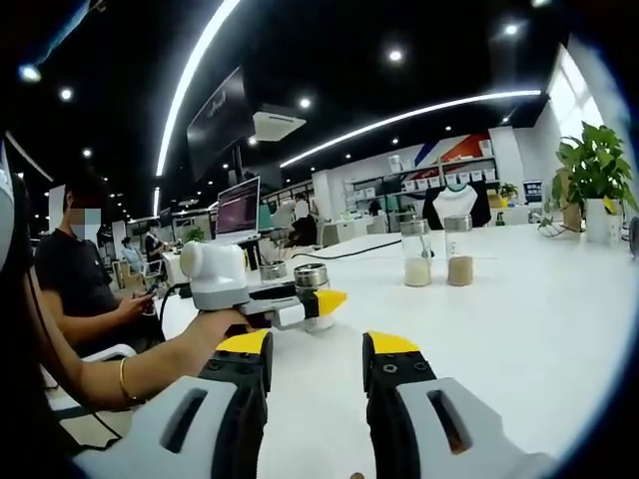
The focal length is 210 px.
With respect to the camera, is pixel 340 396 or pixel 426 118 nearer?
pixel 340 396

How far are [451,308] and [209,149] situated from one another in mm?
1067

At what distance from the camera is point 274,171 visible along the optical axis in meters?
2.15

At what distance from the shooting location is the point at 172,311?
379 mm

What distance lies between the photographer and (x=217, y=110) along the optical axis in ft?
2.42

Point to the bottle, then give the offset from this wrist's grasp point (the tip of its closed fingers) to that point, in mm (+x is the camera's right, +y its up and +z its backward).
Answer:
(312,280), offset (-18, 3, -135)

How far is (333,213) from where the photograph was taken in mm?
5870

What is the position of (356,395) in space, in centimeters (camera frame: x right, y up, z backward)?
(3.4, -13.4, -14.2)

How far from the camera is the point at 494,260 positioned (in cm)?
37.0

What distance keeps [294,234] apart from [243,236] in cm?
187.3

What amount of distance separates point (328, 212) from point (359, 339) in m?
5.63

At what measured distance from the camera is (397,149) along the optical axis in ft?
16.96

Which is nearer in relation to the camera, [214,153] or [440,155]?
[214,153]

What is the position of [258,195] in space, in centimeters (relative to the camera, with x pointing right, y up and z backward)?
(-23.9, 17.9, -81.7)

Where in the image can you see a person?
(75,284)

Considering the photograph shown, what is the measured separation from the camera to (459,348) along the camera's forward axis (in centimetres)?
16.1

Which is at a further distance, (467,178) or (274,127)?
(467,178)

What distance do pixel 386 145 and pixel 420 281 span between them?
570.0 cm

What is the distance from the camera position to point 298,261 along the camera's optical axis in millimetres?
775
